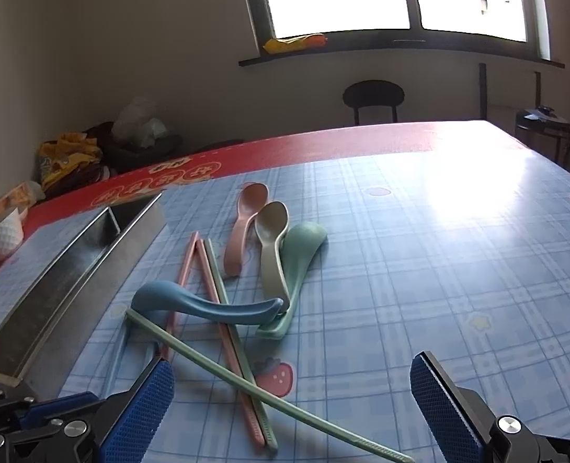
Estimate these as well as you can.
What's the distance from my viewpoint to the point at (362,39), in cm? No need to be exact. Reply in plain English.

It's roughly 116 cm from the lens.

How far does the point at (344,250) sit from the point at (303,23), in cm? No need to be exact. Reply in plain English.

Estimated: 136 cm.

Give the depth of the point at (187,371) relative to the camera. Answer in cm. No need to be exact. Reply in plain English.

Close to 18 cm.

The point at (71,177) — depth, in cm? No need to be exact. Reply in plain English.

Looks like 87 cm.

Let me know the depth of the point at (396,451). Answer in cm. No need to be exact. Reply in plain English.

Its depth is about 11 cm.

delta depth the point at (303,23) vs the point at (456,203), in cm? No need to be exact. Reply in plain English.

93 cm, approximately.

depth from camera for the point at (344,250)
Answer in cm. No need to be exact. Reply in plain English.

The point at (344,250) sits about 27 cm away.

